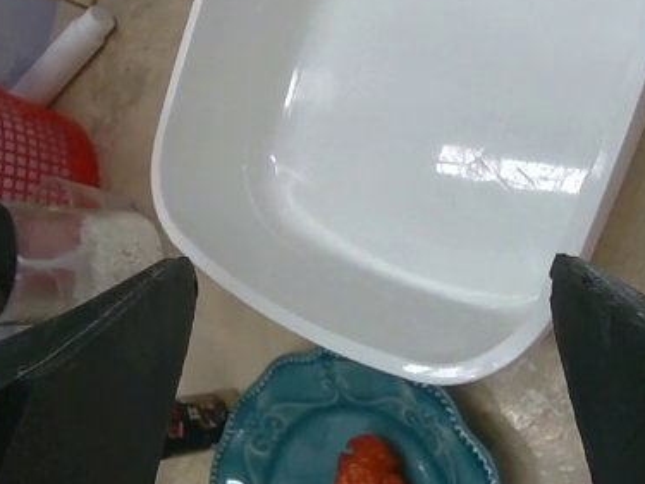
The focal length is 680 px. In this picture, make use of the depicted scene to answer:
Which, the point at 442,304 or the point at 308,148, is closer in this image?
the point at 442,304

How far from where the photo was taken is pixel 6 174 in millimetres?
522

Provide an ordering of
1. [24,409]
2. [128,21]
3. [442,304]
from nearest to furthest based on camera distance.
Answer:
[24,409], [442,304], [128,21]

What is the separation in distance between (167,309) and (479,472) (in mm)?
236

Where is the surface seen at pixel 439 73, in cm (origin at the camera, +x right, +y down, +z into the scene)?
(6.8, -9.8, 38.5)

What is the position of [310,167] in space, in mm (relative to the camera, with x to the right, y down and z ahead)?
(-7, -48, 441)

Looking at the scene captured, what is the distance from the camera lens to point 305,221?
43.9 centimetres

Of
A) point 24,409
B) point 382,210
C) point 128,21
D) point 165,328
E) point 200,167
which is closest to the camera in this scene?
point 24,409

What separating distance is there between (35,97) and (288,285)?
40.7 cm

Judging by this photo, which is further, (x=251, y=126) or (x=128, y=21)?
(x=128, y=21)

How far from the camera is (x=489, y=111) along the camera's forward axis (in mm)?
362

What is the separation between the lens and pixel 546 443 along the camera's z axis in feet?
1.07

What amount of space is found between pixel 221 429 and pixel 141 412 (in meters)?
0.33

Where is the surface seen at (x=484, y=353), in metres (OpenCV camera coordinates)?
(0.064, 0.044, 0.267)

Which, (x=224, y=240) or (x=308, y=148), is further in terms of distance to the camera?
(x=308, y=148)

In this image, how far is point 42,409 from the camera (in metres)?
0.09

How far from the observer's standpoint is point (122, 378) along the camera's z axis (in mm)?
113

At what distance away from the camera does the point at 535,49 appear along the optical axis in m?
0.35

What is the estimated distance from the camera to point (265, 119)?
0.45 meters

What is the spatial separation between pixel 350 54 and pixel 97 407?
361 millimetres

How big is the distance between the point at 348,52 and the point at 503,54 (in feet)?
0.36

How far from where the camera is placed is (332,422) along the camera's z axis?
1.309 feet

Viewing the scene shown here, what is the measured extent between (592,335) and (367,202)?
29.4 cm
